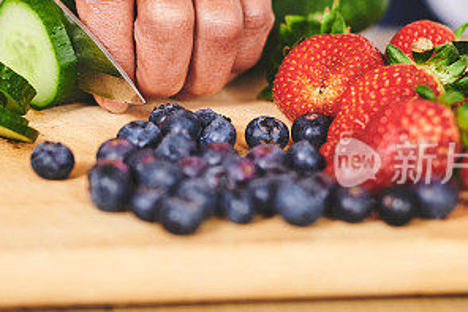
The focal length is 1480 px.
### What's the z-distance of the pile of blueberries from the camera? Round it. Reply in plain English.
Estimated at 49 centimeters.

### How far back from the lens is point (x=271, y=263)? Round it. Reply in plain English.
46 centimeters from the camera.

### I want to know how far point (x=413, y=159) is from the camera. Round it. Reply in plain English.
Estimated at 49 centimeters.

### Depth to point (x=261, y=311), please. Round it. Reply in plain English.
Depth: 47 centimeters.

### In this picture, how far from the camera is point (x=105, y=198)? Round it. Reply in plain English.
The camera is 48 centimeters from point (x=105, y=198).

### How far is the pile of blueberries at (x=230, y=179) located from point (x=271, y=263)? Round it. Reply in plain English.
That's roughly 4 centimeters.

